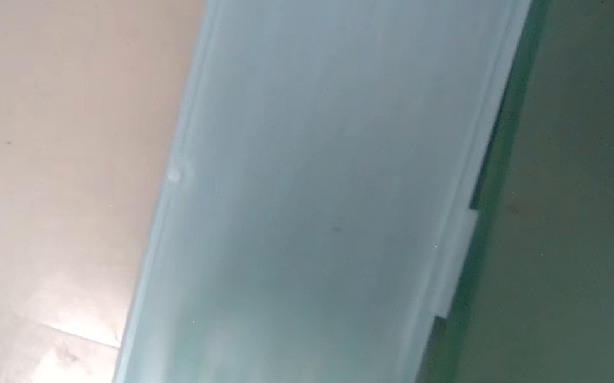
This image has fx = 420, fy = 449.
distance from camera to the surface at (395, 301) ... 10.6 cm
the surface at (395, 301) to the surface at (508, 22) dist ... 6.7 cm
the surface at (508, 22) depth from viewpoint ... 10.3 cm
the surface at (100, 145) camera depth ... 12.0 cm
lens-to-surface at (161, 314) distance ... 10.5 cm
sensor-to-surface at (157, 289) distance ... 10.5 cm
